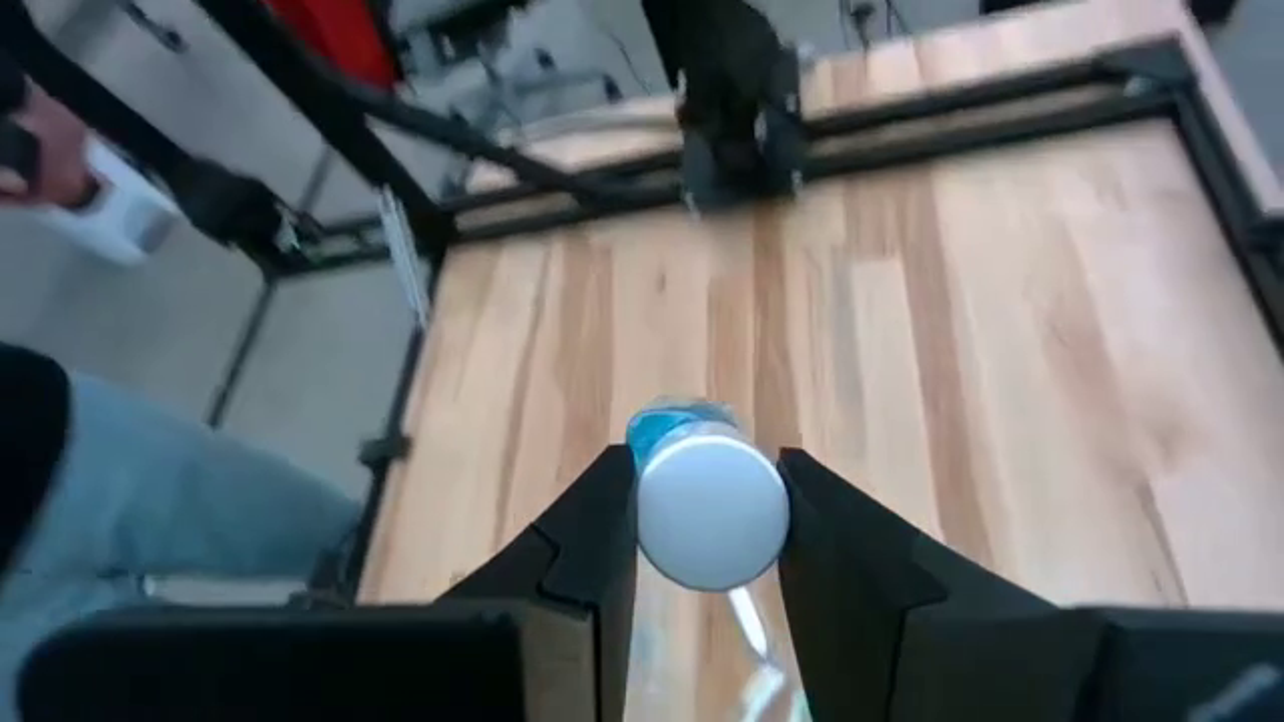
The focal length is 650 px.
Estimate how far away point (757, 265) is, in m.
0.62
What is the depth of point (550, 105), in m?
2.18
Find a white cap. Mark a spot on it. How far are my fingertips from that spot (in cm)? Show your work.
Where the fingertips would meet: at (705, 476), depth ≈ 10.9 cm
White cap: at (711, 488), depth ≈ 9.0 cm
Ahead = object depth − fingertip depth = 9.0 − 10.9 = -1.9 cm
Right of the fingertips ≈ -0.1 cm
Down from the fingertips ≈ -0.2 cm
Distance = √(ahead² + right² + down²) = √((-1.9)² + (-0.1)² + (-0.2)²) = 1.9 cm
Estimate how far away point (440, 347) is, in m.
0.70
